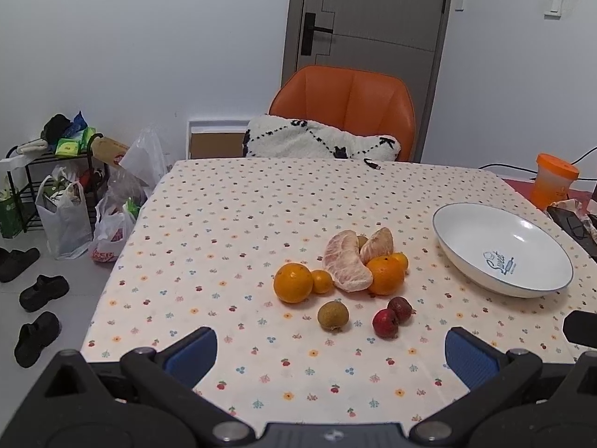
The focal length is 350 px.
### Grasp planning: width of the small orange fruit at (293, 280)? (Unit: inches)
1.4 inches

